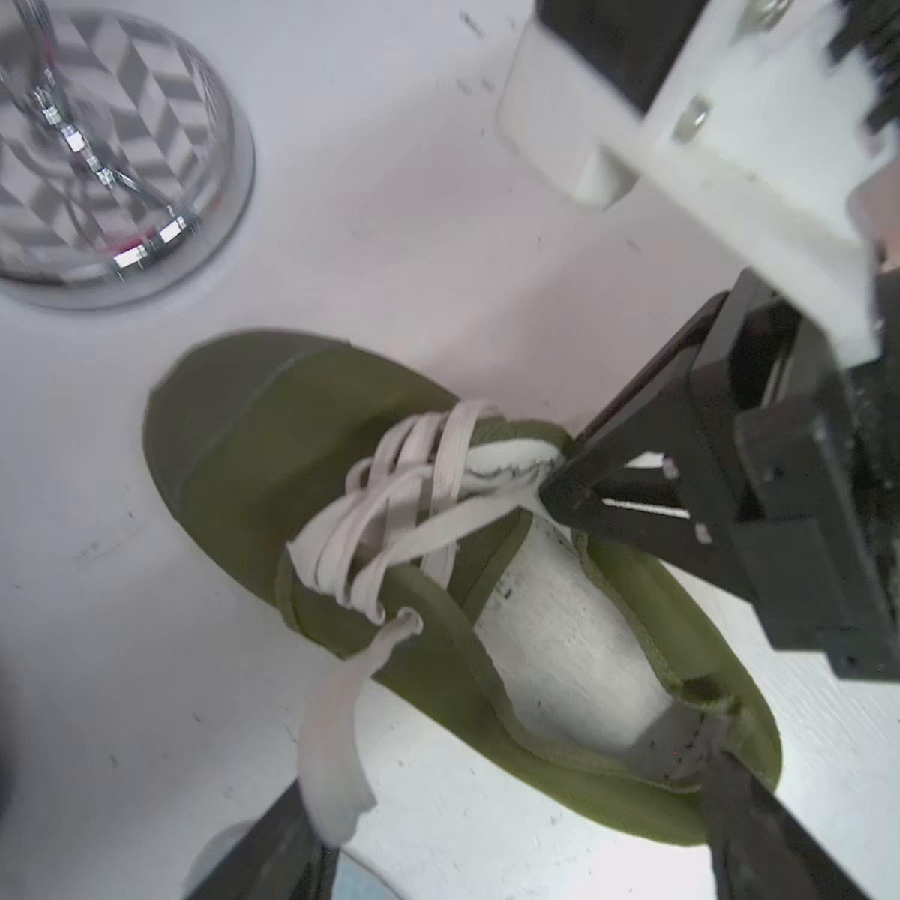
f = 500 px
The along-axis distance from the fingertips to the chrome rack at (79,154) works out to 21.1 cm.
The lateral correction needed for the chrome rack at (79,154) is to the left.
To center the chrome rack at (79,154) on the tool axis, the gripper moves 19.1 cm left and 10.6 cm up.
